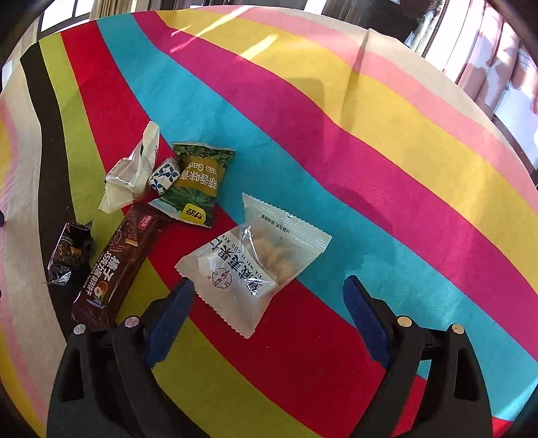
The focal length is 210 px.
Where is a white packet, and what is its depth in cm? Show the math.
Position in the image: (238, 271)
Endpoints: (209, 305), (288, 213)
Apparent span = √((288 − 209)² + (305 − 213)²) = 121 px
Physical span ≈ 7.2 cm
Depth = focal length × physical span / apparent span = 210 × 7.2 / 121 = 12.5 cm
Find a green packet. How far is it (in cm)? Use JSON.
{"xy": [189, 201], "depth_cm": 13.9}
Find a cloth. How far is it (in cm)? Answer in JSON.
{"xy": [344, 129], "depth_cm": 12.8}
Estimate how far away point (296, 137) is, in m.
0.14
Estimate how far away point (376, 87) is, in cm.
10.6
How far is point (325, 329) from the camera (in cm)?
11.1
